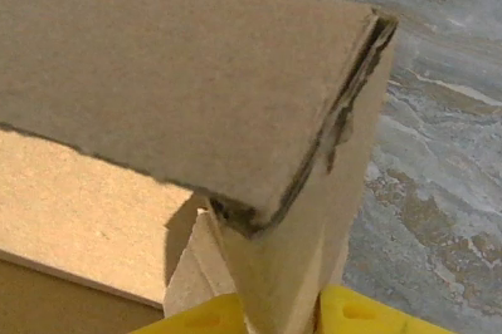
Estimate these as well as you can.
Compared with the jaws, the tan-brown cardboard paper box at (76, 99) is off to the left.
